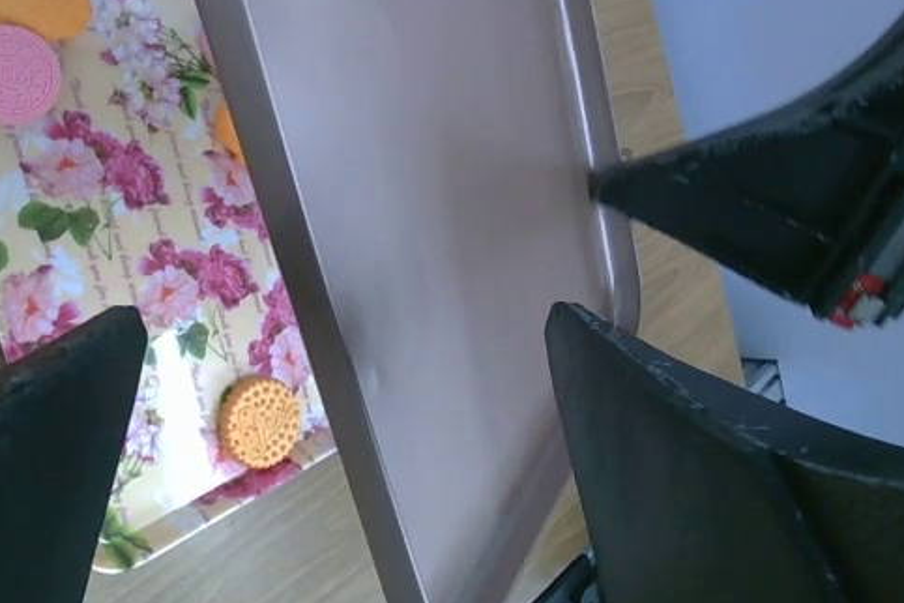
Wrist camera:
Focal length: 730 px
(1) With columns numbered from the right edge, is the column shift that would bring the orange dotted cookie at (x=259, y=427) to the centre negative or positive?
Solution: negative
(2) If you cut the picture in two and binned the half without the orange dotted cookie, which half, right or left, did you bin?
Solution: right
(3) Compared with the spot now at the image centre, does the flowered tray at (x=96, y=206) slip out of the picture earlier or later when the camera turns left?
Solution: later
